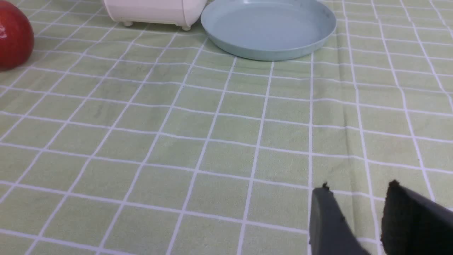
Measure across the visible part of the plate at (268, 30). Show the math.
Physical size ≈ 17.7 cm
Edge pixels: (205, 30), (334, 30)
Size in pixels = 334 - 205 = 129 px
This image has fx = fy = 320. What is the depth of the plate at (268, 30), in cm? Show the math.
Distance = focal length × physical size / size in pixels = 320 × 17.7 / 129 = 43.9 cm
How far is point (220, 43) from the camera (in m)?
0.415
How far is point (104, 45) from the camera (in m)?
0.437
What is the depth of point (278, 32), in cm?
46.0
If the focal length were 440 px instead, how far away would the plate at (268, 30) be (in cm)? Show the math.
Distance = focal length × physical size / size in pixels = 440 × 17.7 / 129 = 60.4 cm
